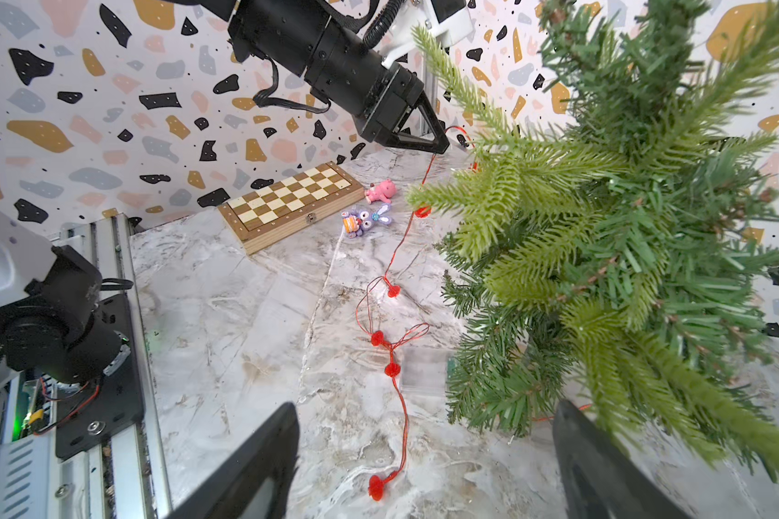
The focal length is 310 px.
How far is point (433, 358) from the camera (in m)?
0.416
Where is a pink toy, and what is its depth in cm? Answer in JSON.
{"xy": [383, 191], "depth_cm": 63.7}
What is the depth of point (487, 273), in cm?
14.9
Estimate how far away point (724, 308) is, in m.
0.147
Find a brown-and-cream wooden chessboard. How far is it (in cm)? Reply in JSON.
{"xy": [266, 214], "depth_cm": 55.9}
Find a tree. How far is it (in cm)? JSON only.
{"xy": [606, 260], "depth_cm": 15.0}
